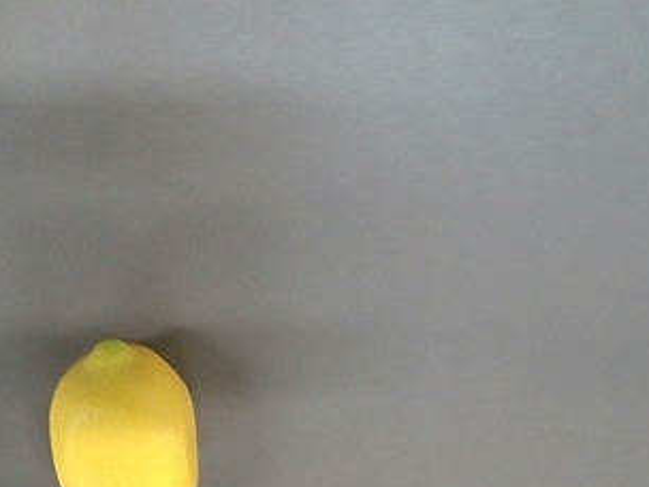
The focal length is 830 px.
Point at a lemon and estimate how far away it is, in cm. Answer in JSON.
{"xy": [124, 434], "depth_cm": 33.0}
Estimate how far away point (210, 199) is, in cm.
35.3
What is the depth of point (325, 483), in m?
0.397
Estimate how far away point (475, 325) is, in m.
0.374
